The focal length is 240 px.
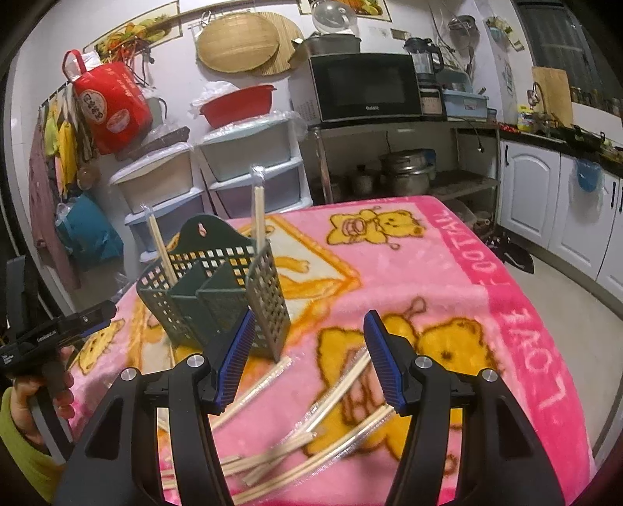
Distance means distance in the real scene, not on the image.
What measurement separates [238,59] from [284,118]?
513 mm

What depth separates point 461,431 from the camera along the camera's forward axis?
13.6 centimetres

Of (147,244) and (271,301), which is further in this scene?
(147,244)

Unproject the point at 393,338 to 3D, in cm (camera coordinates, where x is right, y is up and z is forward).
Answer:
(3.6, -3.5, 9.3)

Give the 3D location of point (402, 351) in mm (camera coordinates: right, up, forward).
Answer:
(37, -38, 84)

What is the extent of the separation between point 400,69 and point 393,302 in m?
0.848

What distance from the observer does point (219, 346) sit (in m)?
0.087

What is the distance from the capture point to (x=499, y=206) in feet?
3.824

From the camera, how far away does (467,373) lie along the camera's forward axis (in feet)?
0.610

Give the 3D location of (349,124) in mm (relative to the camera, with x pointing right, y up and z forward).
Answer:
(144, 466, 747)

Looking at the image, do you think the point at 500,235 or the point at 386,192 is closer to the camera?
the point at 386,192

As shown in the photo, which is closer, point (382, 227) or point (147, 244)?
point (382, 227)

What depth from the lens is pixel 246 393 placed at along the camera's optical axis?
22.2 cm

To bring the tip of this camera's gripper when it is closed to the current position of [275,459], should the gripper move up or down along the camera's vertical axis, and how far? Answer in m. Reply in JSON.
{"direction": "down", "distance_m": 0.144}

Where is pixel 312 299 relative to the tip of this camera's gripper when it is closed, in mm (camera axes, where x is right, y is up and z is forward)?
(3, -25, 210)

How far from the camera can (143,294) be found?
256 millimetres

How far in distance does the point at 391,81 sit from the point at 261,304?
87.6cm

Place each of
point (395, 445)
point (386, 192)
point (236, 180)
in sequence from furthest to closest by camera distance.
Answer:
point (386, 192), point (236, 180), point (395, 445)

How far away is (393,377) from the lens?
2.91 inches

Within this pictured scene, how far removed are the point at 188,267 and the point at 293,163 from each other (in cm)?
58.9

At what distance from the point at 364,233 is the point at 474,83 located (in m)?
1.747

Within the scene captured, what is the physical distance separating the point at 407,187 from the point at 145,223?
3.509ft

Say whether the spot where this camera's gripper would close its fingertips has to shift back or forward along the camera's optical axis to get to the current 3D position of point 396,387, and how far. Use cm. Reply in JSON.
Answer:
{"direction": "back", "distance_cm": 6.1}

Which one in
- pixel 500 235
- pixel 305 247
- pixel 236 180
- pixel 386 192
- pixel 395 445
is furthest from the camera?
pixel 500 235

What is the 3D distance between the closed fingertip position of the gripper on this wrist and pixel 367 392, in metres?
0.136

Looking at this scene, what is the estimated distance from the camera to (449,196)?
3.287 ft

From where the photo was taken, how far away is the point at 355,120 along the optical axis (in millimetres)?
747
